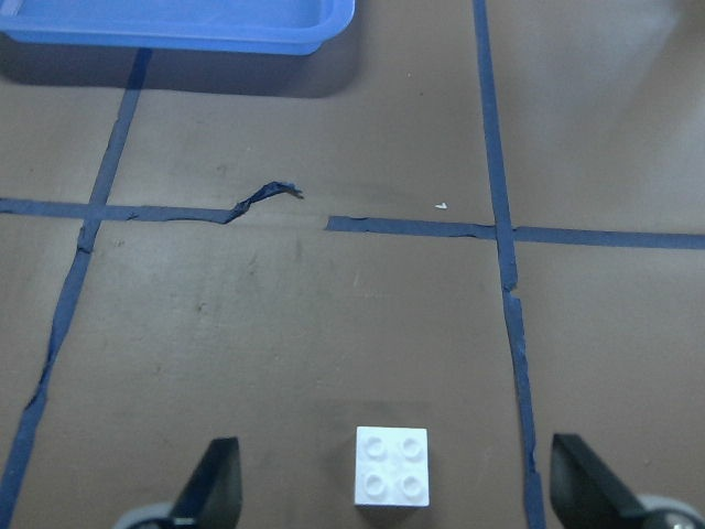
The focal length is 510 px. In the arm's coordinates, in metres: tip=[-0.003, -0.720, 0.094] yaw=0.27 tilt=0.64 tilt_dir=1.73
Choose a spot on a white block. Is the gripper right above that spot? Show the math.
White block: at (392, 454)
Where the gripper would land: (372, 478)
Error right in the image: about 0.010 m
Error up in the image: about 0.010 m
Image right, in the arm's axes = (cos(yaw), sin(yaw)) = (cos(0.27), sin(0.27)) = (0.964, 0.267)
Image up, in the arm's axes = (-sin(yaw), cos(yaw)) = (-0.267, 0.964)
Move = error right * image right + error up * image up = 0.010 * (0.964, 0.267) + 0.010 * (-0.267, 0.964) = (0.007, 0.012) m
New position = tip + move = (-0.003, -0.720) + (0.007, 0.012) = (0.004, -0.708) m
Distance to move = sqrt(0.007^2 + 0.012^2) = 0.014 m
Lined up (within 0.02 m)? 0.014 < 0.02, so yes
